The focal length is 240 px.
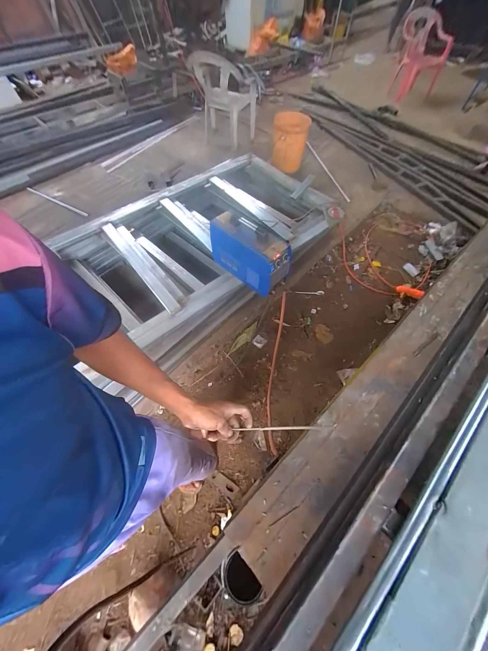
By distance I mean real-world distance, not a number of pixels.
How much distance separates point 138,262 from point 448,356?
4.374ft

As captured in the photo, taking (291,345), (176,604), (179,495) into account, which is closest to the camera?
(176,604)

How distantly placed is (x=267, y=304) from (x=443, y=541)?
1286mm

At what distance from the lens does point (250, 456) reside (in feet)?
4.084

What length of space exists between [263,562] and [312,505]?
0.497 feet

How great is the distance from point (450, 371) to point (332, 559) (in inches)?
18.56

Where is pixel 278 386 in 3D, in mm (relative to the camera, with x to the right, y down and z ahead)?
(204, 360, 1410)

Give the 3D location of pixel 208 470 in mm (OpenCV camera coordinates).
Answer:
(-114, 466, 767)

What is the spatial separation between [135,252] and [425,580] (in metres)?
1.508

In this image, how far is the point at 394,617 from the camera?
0.350 metres

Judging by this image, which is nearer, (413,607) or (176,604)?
(413,607)

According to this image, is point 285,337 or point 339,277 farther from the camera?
point 339,277

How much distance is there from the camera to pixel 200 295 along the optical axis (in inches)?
45.75

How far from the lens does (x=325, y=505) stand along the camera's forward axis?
54.7 cm

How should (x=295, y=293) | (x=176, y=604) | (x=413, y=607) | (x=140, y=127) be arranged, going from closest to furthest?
(x=413, y=607)
(x=176, y=604)
(x=295, y=293)
(x=140, y=127)

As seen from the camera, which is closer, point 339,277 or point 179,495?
point 179,495

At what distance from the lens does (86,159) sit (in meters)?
2.109

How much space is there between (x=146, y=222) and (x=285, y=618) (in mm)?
1771

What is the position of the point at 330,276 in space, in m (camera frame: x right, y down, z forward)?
(0.655, -0.368, 1.807)

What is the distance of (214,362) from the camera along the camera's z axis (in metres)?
1.492

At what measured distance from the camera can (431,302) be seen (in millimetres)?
825

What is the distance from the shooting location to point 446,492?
426mm

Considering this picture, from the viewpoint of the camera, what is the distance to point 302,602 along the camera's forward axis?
38.3cm
